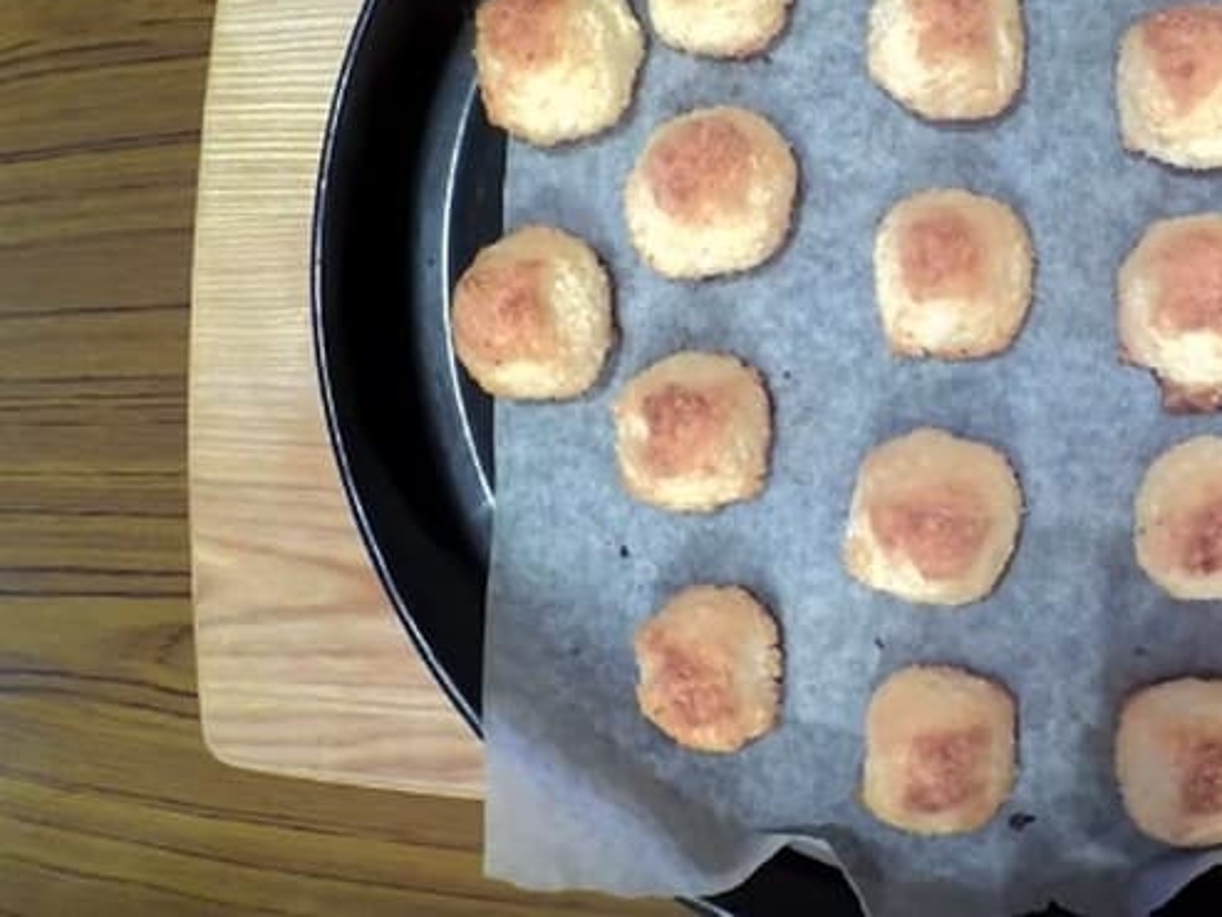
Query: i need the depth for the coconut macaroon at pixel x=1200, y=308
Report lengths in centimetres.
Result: Roughly 52.4 centimetres.
